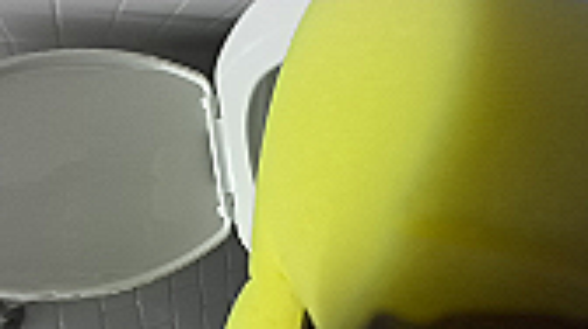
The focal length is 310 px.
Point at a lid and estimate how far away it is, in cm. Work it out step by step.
Location: (113, 215)
Endpoints: (115, 50), (115, 292)
Apparent span = 292 − 50 = 242 px
Physical span ≈ 36.6 cm
Depth = focal length × physical span / apparent span = 310 × 36.6 / 242 = 46.9 cm
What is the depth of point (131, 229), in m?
0.48
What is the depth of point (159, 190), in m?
0.49
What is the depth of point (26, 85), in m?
0.43
